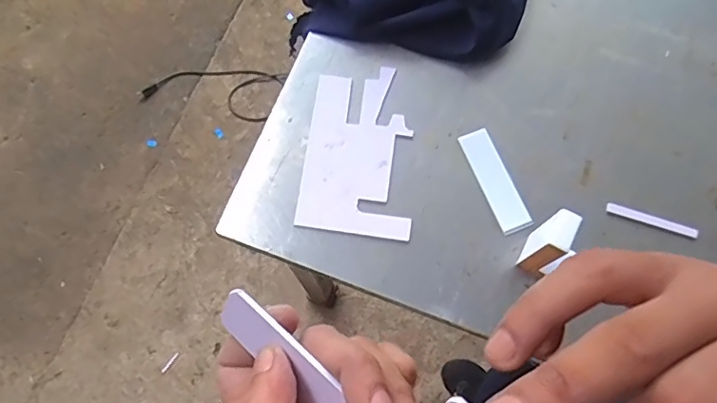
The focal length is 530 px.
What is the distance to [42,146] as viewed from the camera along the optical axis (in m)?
1.57

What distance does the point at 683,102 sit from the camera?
0.72 metres

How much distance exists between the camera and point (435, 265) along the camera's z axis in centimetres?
64.0

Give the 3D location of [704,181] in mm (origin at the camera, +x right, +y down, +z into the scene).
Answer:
(439, -26, 676)

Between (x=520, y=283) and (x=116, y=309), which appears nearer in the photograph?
(x=520, y=283)

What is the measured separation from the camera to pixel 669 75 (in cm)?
73.8

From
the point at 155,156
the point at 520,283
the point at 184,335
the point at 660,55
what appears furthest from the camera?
the point at 155,156

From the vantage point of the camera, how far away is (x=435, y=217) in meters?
0.66

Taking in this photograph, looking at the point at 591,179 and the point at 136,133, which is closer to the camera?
the point at 591,179

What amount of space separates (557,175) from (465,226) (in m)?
0.14

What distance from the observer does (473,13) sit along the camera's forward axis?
2.303ft

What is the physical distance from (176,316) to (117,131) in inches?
23.04

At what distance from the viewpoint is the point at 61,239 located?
1.47 metres

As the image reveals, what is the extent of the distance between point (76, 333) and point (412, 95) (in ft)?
3.79

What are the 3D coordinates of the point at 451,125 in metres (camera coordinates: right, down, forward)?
(0.121, -0.099, 0.696)

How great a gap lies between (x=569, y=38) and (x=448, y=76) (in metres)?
0.18

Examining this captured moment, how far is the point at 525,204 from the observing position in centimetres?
66.3

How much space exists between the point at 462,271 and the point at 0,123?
1.55m

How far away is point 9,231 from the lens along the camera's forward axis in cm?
146.0

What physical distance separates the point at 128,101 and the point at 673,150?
1.46 meters

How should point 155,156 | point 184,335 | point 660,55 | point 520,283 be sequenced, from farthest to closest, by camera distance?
point 155,156 > point 184,335 > point 660,55 > point 520,283

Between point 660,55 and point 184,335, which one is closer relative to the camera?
point 660,55

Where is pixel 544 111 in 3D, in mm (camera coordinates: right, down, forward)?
(246, -119, 704)
